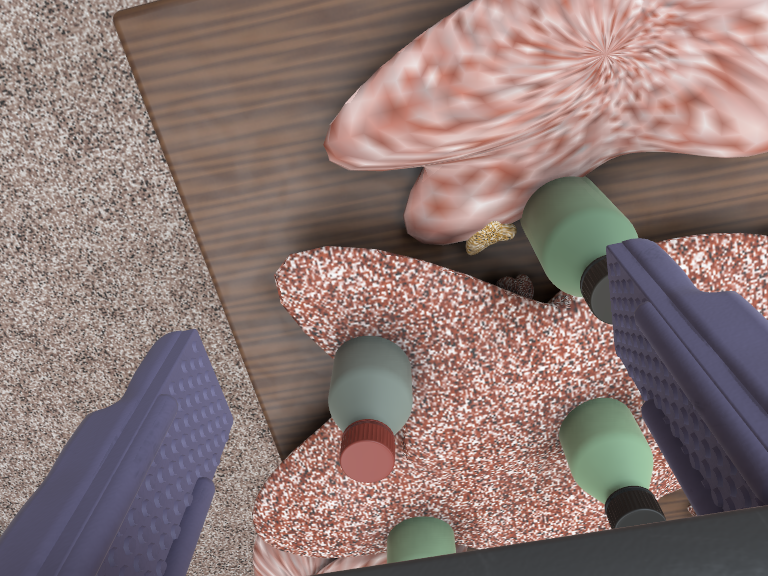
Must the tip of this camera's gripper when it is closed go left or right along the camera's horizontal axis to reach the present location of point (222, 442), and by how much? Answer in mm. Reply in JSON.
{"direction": "left", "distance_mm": 44}

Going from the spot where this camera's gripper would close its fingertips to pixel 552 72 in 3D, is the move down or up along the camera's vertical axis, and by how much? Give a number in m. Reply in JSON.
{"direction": "up", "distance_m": 0.129}

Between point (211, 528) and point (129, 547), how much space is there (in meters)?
1.606

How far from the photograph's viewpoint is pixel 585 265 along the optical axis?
1.054 ft

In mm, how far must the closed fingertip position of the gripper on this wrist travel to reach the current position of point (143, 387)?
59

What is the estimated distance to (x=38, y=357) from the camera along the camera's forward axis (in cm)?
136.1

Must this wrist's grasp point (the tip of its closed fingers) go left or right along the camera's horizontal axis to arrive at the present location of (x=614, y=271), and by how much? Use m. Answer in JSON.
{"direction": "right", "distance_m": 0.043}

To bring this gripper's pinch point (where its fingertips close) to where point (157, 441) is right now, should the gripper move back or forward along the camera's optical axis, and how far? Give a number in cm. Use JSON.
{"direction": "back", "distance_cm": 3.5}

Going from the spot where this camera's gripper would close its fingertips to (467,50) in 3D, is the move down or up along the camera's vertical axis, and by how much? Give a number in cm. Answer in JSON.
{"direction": "up", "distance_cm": 14.0}

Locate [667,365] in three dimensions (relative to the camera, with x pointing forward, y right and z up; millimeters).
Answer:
(104, 46, -13)

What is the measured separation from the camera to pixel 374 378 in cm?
37.8

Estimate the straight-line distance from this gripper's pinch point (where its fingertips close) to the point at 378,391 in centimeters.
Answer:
22.5

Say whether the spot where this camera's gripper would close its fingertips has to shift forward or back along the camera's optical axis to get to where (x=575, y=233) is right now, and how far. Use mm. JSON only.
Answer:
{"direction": "forward", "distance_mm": 179}

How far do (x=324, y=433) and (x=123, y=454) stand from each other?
1.183ft

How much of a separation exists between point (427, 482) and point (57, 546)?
0.395 meters

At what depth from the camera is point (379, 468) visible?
34.8 centimetres

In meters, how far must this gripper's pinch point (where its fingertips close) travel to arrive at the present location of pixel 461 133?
0.239

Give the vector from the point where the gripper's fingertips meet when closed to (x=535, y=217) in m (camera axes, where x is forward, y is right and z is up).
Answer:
(0.222, 0.083, 0.053)

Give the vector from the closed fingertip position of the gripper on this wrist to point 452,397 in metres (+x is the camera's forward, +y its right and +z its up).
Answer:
(0.274, 0.040, -0.061)

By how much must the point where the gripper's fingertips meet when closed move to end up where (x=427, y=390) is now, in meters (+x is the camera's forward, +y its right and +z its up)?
(0.274, 0.024, -0.056)
